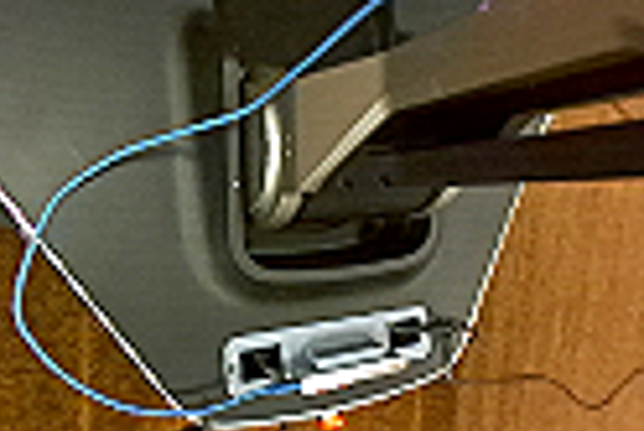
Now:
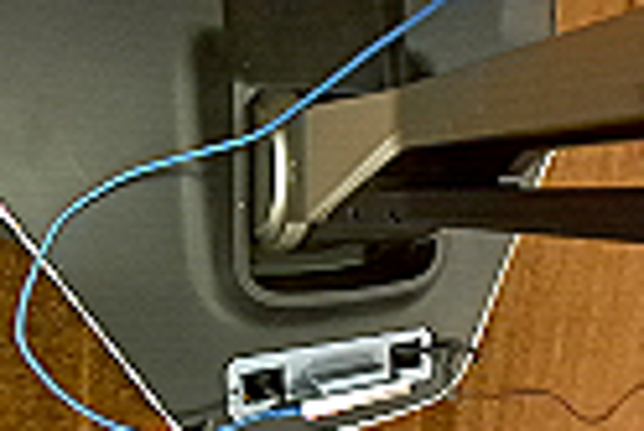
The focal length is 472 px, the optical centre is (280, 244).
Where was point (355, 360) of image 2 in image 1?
[351, 339]
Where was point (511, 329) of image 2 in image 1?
[510, 317]
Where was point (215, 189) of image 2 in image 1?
[209, 168]
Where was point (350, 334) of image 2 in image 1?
[347, 313]
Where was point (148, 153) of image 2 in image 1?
[140, 132]
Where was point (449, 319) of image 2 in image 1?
[445, 298]
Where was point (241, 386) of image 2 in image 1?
[239, 365]
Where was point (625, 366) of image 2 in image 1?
[624, 350]
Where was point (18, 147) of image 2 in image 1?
[12, 128]
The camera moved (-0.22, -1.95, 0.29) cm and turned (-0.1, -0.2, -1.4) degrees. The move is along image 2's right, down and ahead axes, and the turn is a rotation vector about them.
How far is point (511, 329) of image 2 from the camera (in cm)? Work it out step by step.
Match in image 1: (510, 317)
Lens distortion: small
Without the rotation = (510, 317) rotated by (0.1, 0.2, 1.4) degrees = (510, 322)
Disparity in y = 322 - 329 = -7 px, too small to triangulate
Depth by eye ≈ 108.8 cm
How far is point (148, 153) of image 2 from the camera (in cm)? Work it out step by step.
Match in image 1: (140, 132)
Lens distortion: small
Without the rotation = (140, 132) rotated by (0.1, 0.2, 1.4) degrees = (145, 128)
Disparity in y = 128 - 153 = -25 px
Pixels from centre = 128 - 244 = -116 px
Depth = (focal length · move down - pixels from centre · move ahead) / disparity = (472 · (-1.95) - (-116) · 0.29) / (-25) = (-920.4 - (-33.64)) / (-25) = -886.76 / (-25) = 35.5 cm
